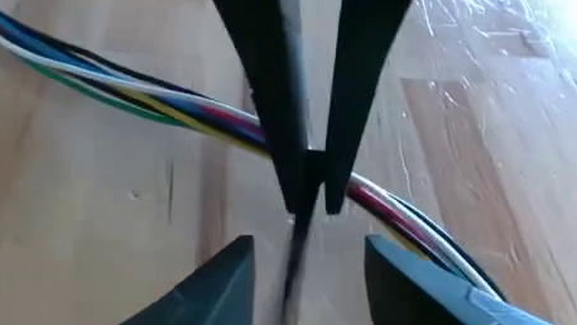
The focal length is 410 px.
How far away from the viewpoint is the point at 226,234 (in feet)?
0.428

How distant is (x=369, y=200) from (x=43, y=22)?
15.3 centimetres

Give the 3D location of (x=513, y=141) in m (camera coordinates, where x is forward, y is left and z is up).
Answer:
(0.174, -0.094, 0.009)

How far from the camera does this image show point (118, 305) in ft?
0.371

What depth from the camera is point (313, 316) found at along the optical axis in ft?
0.393

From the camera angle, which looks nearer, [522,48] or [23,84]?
[23,84]

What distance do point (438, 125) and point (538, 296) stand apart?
2.89 inches

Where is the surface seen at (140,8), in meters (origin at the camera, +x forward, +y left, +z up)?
(0.187, 0.067, 0.069)

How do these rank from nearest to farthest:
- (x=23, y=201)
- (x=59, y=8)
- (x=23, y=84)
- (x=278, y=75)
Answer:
(x=278, y=75) < (x=23, y=201) < (x=23, y=84) < (x=59, y=8)

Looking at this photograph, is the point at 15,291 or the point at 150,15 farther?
the point at 150,15

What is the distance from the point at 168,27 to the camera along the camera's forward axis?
0.598ft

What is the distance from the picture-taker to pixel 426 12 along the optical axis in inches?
8.57

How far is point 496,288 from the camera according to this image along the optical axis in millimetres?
132

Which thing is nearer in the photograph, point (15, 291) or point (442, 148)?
point (15, 291)

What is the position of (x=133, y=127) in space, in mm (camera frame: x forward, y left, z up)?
(149, 57, 13)

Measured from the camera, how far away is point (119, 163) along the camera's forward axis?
14.0cm

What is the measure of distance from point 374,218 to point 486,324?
0.262 ft

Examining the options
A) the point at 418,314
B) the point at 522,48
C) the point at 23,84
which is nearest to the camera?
the point at 418,314

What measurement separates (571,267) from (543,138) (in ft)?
0.194

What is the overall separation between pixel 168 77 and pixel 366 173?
0.087 m

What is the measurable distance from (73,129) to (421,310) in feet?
0.423

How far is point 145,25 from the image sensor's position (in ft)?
0.593

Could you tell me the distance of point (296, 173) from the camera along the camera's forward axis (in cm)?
10.6
